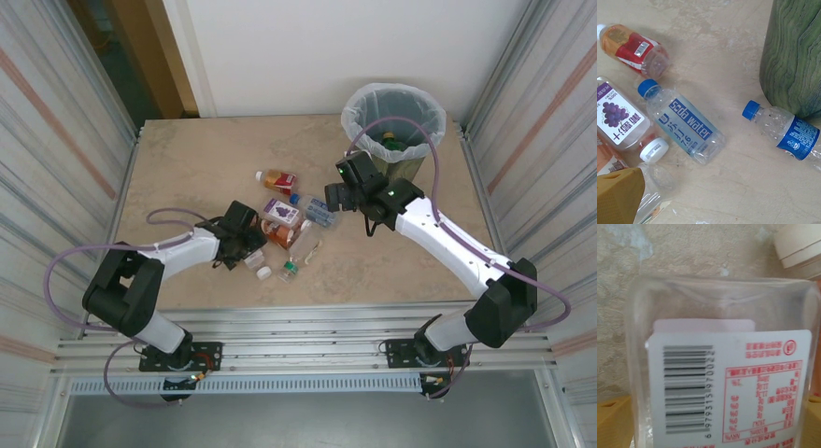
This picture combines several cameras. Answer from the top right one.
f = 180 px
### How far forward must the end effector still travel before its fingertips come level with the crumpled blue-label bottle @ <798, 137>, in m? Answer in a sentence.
Only counting the approach direction, the crumpled blue-label bottle @ <798, 137> is forward of the fingertip plane by 0.145 m.

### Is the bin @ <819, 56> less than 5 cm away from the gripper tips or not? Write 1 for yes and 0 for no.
0

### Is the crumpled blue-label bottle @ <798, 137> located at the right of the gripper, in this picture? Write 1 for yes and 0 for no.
1

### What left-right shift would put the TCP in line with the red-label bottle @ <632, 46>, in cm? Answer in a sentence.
To line the gripper up with the red-label bottle @ <632, 46>, it needs to move 16.0 cm to the left.

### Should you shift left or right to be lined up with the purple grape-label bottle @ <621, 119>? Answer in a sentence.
With respect to the fingers, the purple grape-label bottle @ <621, 119> is located on the left.

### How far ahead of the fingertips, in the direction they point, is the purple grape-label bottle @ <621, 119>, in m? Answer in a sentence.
The purple grape-label bottle @ <621, 119> lies ahead of the gripper tips, along the gripper axis, by 0.164 m.

